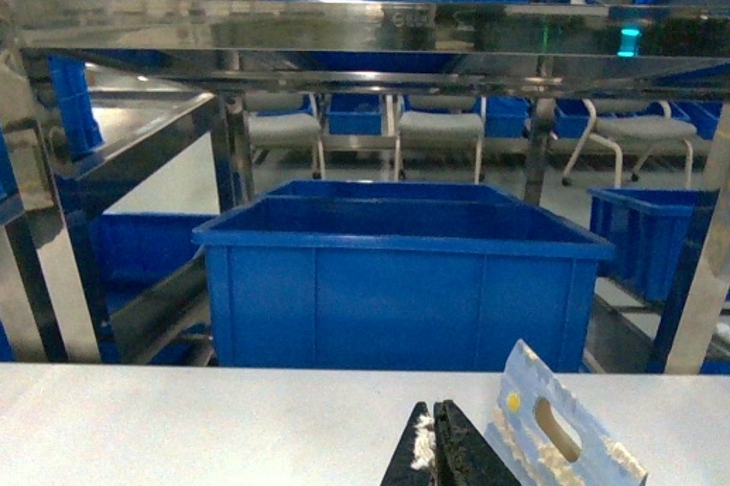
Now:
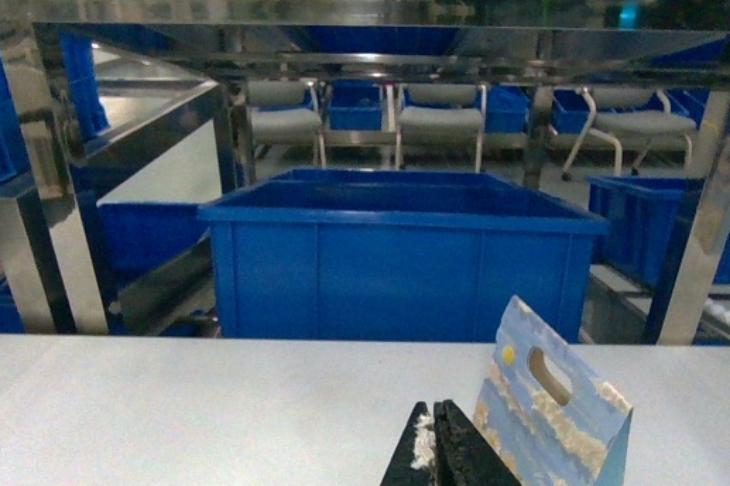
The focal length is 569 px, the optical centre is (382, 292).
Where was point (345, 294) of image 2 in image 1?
[343, 319]
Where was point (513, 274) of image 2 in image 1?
[516, 298]
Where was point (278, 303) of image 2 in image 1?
[275, 327]
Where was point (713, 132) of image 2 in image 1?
[723, 158]
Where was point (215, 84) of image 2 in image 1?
[212, 95]
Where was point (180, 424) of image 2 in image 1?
[172, 461]
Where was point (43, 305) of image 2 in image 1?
[32, 331]
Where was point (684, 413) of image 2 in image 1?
[692, 448]
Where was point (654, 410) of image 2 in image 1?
[661, 445]
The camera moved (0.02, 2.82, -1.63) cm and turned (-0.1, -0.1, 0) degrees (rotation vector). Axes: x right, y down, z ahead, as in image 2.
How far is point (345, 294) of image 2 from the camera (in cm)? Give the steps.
Same point in image 1: (343, 319)
Lens distortion: small
With the camera's turn undone = (343, 319) rotated by (0.1, 0.1, 0) degrees = (344, 318)
Parallax in y = 318 − 294 = 24 px
Pixels from centre = 318 − 292 = 26 px
Depth = (focal length × move down − pixels from centre × move ahead) ÷ parallax = (569 × 2.82 − 26 × (-1.63)) ÷ 24 = (1604.58 − (-42.38)) ÷ 24 = 1646.96 ÷ 24 = 68.6 cm
